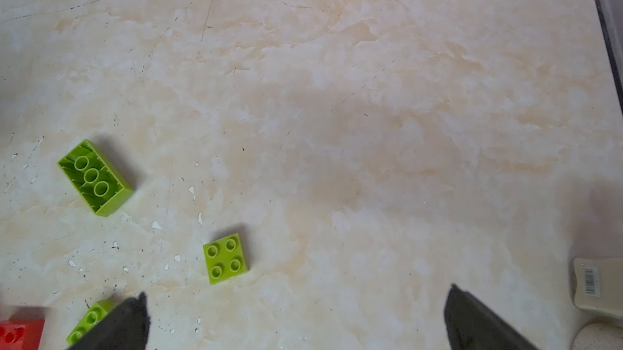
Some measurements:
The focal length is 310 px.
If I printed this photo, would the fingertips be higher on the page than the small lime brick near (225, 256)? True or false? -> False.
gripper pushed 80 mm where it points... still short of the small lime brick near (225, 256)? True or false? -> True.
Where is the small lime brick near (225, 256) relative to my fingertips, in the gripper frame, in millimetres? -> The fingertips will meet the small lime brick near (225, 256) after a gripper-frame move of 63 mm to the left, 120 mm down and 134 mm forward.
